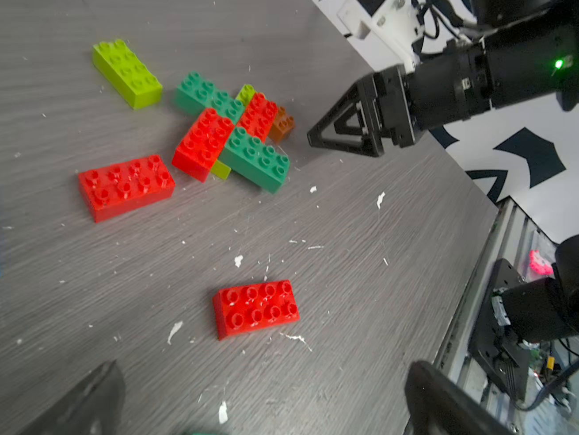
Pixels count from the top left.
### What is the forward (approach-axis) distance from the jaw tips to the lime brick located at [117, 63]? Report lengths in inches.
9.9

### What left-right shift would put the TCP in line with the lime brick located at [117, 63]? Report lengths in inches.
5.4 to the left

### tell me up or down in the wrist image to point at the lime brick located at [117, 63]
up

